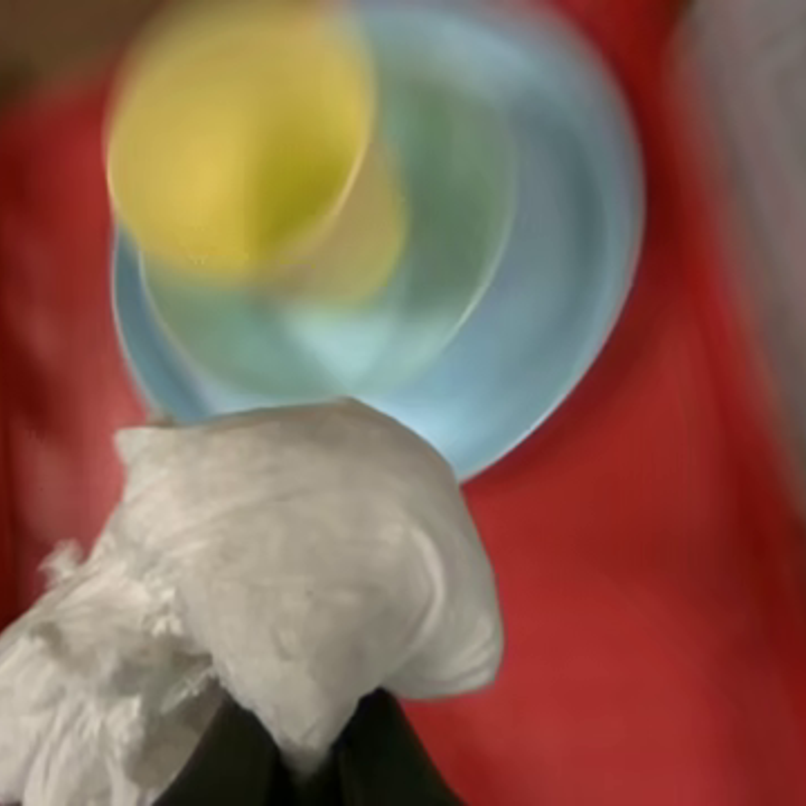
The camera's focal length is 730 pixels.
Distance between end-effector fingertips and the yellow cup at pixel (258, 202), in centimeters? Return JSON.

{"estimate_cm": 12.3}

tool tip to the blue plate at pixel (511, 366), distance please
Give it in centimeters. Return JSON.

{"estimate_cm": 15.8}

